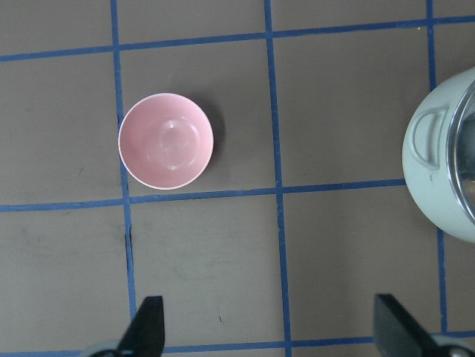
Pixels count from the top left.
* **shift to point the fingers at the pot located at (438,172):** right: 22.5cm / up: 4.0cm
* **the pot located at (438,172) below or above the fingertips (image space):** above
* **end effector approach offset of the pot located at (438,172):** 25.3cm
